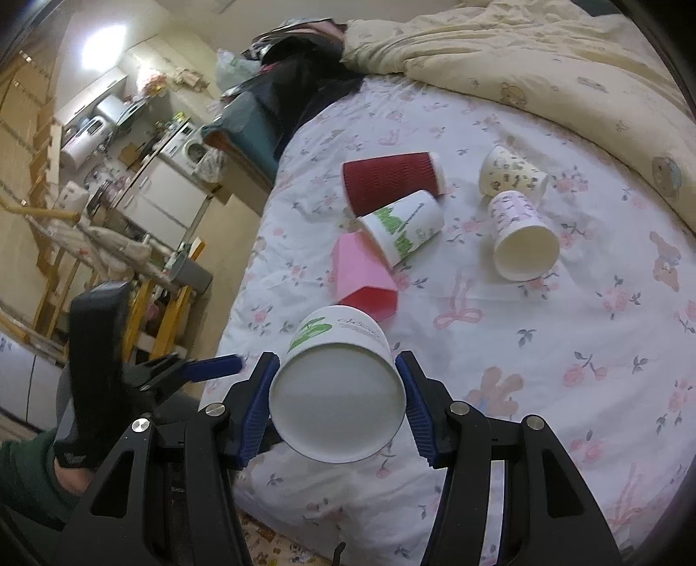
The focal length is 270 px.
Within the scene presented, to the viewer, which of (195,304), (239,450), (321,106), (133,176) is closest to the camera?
(239,450)

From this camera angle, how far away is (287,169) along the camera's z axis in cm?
54.8

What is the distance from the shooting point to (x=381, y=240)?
0.266 meters

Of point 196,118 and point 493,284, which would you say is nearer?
point 493,284

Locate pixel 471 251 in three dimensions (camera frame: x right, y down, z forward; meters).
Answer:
(0.148, -0.042, 0.267)

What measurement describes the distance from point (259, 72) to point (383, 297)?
3.746ft

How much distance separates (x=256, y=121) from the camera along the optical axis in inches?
21.48

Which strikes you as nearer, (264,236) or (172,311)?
(264,236)

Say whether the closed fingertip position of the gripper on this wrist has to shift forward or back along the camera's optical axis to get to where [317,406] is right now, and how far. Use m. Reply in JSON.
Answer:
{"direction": "back", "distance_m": 0.039}

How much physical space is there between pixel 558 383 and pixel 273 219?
486 millimetres

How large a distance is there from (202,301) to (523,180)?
170.4cm

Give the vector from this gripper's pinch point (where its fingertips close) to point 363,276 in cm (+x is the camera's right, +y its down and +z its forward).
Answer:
(2.4, -4.9, 12.6)

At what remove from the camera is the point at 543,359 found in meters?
0.178

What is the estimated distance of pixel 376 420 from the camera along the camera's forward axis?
89 millimetres

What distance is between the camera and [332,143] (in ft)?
1.707

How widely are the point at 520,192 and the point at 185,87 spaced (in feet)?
11.017

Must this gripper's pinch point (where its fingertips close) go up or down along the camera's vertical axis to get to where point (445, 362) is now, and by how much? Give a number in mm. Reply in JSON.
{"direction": "down", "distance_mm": 32}

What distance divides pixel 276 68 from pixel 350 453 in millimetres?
958

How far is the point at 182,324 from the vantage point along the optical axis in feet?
4.830

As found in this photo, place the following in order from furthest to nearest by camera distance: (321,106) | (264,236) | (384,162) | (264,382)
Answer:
(321,106) → (264,236) → (384,162) → (264,382)

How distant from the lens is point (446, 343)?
0.240 m

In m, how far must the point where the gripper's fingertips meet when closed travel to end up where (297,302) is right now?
0.244

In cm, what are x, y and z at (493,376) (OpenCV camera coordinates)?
(13.8, 7.7, 19.8)

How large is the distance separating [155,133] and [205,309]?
7.953 ft

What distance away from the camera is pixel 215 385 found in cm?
33.6

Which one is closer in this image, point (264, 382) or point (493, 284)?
point (264, 382)

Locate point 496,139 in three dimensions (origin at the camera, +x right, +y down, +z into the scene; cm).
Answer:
(24.8, -23.3, 31.3)
